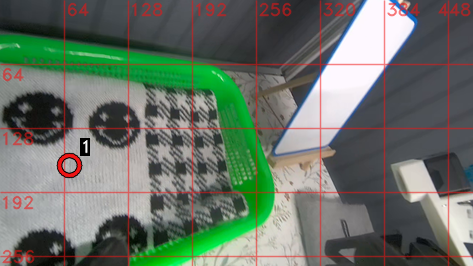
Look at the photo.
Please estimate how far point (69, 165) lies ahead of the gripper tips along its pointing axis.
Looks like 16 cm.
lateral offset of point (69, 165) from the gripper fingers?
19 cm to the left, roughly.
